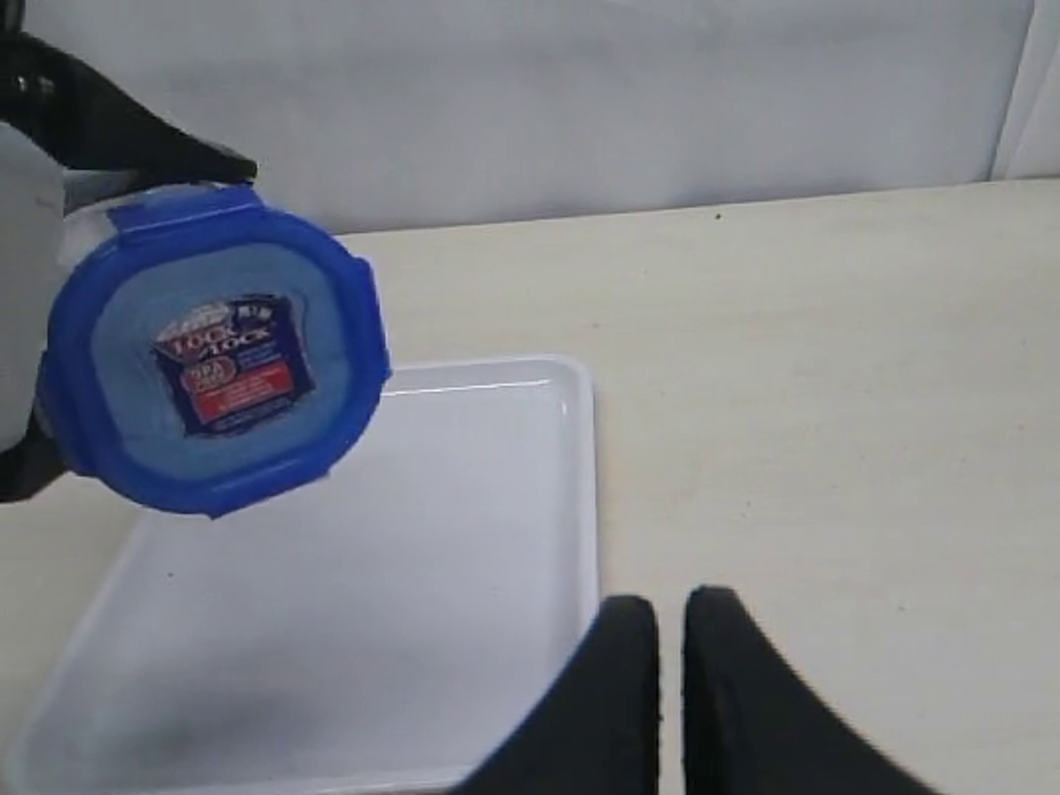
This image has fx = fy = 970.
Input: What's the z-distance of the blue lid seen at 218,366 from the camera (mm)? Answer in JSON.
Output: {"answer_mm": 250}
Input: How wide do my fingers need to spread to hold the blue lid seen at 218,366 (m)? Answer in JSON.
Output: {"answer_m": 0.08}
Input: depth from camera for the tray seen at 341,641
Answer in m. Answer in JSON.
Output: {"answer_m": 0.37}
